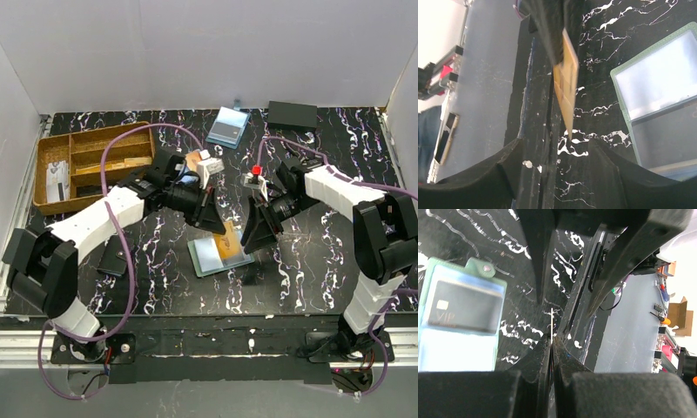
Q1. How far sideways must you move the gripper to be aligned with the dark VIP card at (689, 128)?
A1. Roughly 12cm right.

Q2. How far ahead, along the approach direction, is the dark VIP card at (689, 128) from the gripper fingers?
A2. 3cm ahead.

